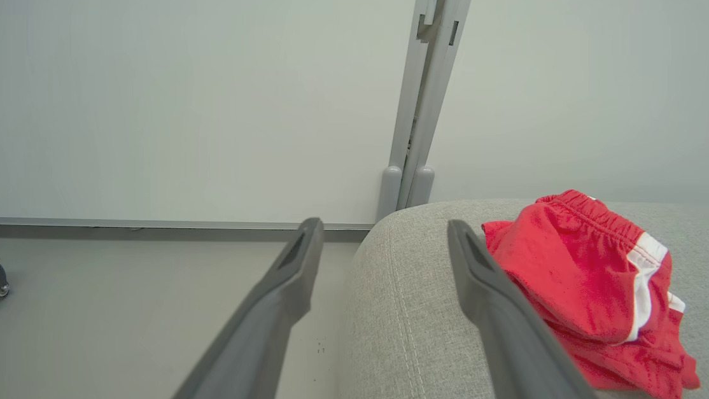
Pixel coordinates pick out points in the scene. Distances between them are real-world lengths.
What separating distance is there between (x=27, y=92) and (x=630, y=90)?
103.9cm

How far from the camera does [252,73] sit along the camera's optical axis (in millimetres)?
503

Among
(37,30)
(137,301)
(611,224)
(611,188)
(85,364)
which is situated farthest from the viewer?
(611,188)

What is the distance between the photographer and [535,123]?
584 millimetres

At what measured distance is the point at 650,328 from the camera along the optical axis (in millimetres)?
176

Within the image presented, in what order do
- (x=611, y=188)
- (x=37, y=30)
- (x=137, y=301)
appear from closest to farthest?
(x=37, y=30) → (x=137, y=301) → (x=611, y=188)

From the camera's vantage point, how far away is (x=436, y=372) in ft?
0.726

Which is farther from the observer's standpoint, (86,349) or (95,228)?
(95,228)

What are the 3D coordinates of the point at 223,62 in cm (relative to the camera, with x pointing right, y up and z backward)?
(-20.2, 21.1, -49.1)

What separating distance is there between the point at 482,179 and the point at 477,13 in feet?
1.064

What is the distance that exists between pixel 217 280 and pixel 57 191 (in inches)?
13.45

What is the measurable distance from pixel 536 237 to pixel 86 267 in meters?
0.821

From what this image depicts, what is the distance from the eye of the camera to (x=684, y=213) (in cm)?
36.3

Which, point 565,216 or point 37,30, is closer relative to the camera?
point 565,216

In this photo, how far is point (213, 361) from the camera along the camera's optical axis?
63 millimetres

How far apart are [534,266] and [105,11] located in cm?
60.3

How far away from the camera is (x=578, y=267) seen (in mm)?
206

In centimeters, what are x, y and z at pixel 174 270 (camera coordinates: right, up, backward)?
(-37.5, -14.8, -66.9)

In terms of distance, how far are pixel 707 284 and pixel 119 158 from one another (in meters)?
0.831

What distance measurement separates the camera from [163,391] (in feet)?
1.607

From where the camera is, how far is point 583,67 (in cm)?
52.2

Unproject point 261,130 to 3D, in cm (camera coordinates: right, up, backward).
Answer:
(-16.4, 12.1, -56.3)

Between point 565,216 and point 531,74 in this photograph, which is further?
point 531,74
